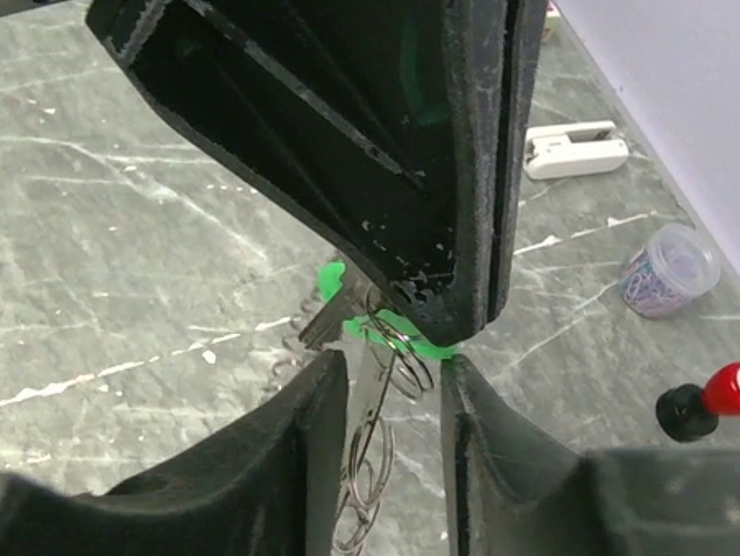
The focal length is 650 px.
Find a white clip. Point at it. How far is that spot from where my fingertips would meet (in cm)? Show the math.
Where the fingertips would meet: at (405, 358), depth ~ 14.9 cm
White clip: at (579, 148), depth ~ 55.1 cm
Ahead = object depth - fingertip depth = 55.1 - 14.9 = 40.2 cm
Right of the fingertips ~ 14.1 cm
Down from the fingertips ~ -13.3 cm
Distance = sqrt(ahead**2 + right**2 + down**2) = sqrt(40.2**2 + 14.1**2 + (-13.3)**2) = 44.6 cm
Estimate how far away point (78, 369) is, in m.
0.363
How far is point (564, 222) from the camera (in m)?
0.544
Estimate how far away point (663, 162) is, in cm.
63.0
